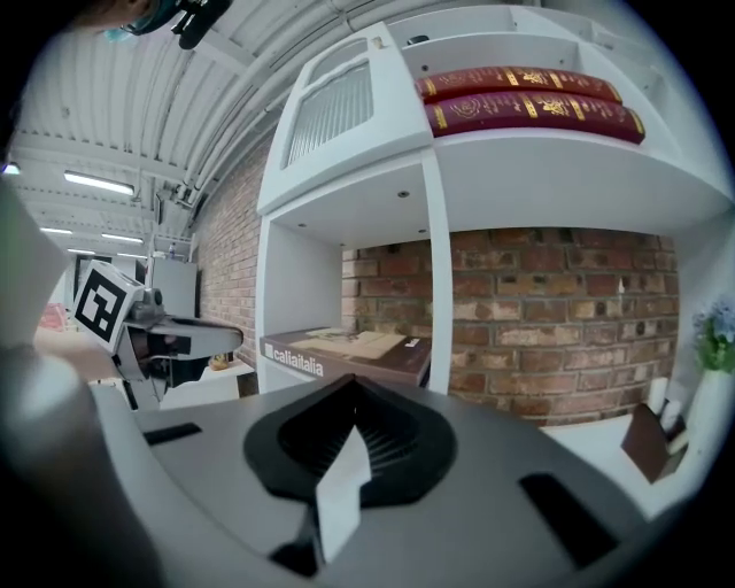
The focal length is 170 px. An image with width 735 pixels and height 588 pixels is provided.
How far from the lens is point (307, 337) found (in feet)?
0.886

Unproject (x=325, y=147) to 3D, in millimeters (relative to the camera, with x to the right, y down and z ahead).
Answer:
(-44, -194, 190)

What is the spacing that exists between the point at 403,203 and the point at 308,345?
234 millimetres

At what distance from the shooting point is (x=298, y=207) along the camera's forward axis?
0.234m

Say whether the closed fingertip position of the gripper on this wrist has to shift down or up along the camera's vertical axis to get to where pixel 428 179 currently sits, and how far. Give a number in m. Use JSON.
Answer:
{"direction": "up", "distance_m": 0.161}

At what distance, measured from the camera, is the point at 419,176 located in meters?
0.163

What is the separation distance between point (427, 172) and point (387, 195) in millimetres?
72

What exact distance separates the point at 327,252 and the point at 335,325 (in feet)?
0.596

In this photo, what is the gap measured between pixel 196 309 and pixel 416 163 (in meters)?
2.552

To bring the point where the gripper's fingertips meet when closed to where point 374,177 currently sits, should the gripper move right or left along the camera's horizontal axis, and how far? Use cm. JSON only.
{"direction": "right", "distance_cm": 2.5}

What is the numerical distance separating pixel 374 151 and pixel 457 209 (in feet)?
0.584

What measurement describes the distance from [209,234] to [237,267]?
3.684 feet

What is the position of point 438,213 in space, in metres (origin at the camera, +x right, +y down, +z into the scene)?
(0.070, -0.071, 0.137)

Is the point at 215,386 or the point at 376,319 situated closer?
the point at 376,319

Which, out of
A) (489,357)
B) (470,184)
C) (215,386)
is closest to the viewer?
(470,184)

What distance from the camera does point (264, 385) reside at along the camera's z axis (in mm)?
260

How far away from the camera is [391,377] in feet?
0.469

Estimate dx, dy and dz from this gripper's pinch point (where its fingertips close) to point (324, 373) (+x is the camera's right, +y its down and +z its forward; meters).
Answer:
(-0.030, 0.035, 0.073)

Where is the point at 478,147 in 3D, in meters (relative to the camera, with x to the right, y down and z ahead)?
(0.120, -0.146, 0.123)

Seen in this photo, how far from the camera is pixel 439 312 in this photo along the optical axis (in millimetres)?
134

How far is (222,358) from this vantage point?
715 millimetres

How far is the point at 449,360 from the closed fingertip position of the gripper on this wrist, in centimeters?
8.3

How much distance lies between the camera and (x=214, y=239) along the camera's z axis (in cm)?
141.4

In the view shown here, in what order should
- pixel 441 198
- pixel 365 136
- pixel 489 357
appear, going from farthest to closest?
pixel 489 357 → pixel 365 136 → pixel 441 198

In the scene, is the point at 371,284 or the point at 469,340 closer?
the point at 469,340

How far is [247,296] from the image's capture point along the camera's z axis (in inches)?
36.10

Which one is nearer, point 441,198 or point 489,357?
point 441,198
